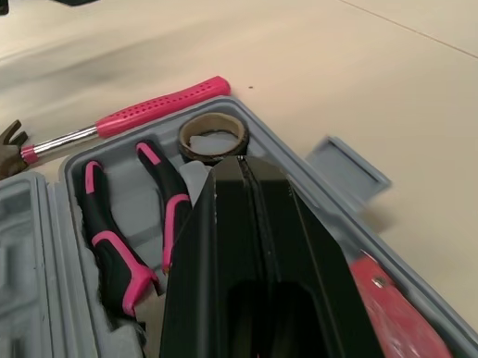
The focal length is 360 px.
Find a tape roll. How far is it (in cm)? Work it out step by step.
Pixel: (205, 124)
Edge pixels: (178, 139), (248, 139)
Apparent span = 248 - 178 = 70 px
Physical span ~ 4.3 cm
Depth = focal length * physical span / apparent span = 360 * 4.3 / 70 = 22.1 cm
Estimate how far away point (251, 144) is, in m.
0.215
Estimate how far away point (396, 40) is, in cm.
29.0
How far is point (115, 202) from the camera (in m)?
0.204
